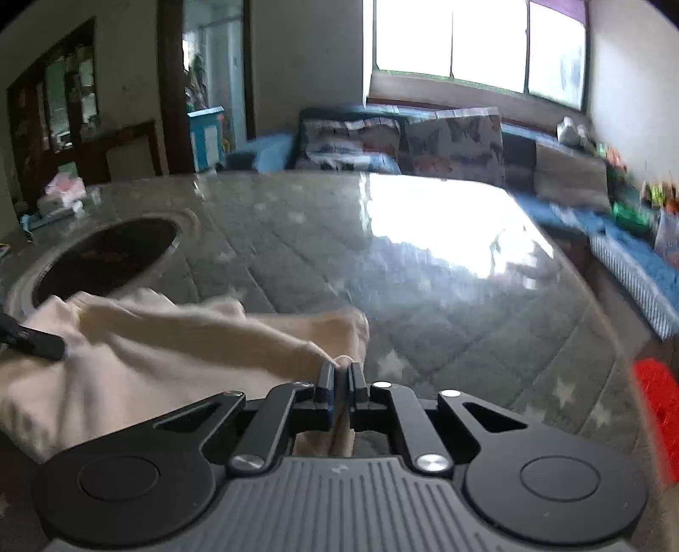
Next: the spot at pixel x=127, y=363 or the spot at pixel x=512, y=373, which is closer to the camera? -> The spot at pixel x=127, y=363.
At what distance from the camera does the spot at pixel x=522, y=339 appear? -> 22.7 centimeters.
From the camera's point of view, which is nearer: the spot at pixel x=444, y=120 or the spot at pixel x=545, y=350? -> The spot at pixel x=545, y=350.
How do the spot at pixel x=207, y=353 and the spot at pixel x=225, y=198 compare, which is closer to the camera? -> The spot at pixel x=207, y=353.
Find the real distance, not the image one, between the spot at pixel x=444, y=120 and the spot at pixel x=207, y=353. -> 192.6 centimeters.
